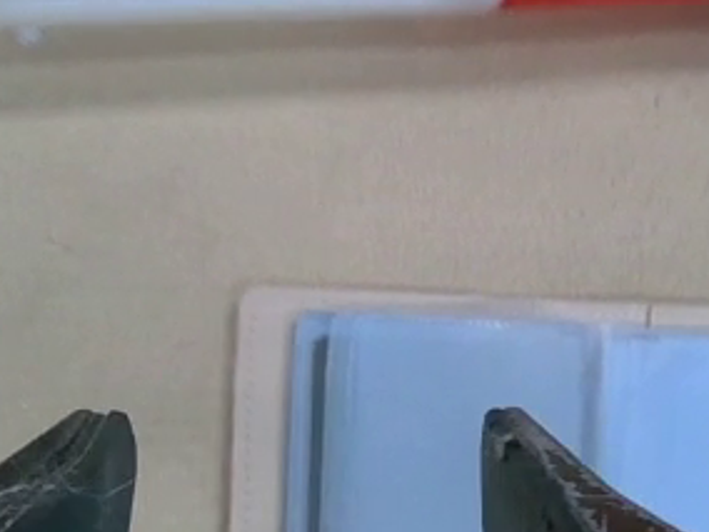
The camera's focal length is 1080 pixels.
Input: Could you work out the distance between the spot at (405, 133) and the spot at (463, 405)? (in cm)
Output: 6.5 centimetres
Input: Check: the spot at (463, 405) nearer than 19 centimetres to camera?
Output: No
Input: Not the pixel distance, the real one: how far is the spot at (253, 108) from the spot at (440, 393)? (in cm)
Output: 7.8 centimetres
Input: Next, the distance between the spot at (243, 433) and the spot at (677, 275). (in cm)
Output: 11.6 centimetres
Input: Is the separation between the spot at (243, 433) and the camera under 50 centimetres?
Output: Yes
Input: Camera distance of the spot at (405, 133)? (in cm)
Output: 25.1 centimetres
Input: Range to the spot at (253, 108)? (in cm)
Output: 24.1 centimetres
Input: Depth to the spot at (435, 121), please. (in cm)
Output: 25.3 centimetres
